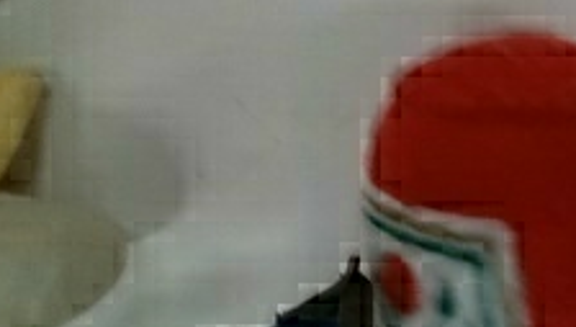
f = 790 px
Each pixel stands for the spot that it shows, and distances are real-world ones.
Any idea how far the point at <147, 55> is from the point at <567, 269>? Round it. approx. 4 inches
The point at <567, 269> is how far from the camera? Round it. approx. 6 inches
Tell me the distance from the camera to the point at <507, 81>. Round it. approx. 6 inches
Is distance camera to the point at <479, 93> smaller than 5 inches? True or false? false
Which object lies further away from the lens, the point at <482, 233> or the point at <147, 55>? the point at <147, 55>
Please report the distance between the lens and the point at <412, 135>. Round it. approx. 6 inches
Is the point at <531, 225> less than 4 inches away from where the picture was taken? True or false? false
Not the pixel distance, the real one: how far is the point at <412, 135> from the point at <507, 81>? Round it. approx. 1 inch
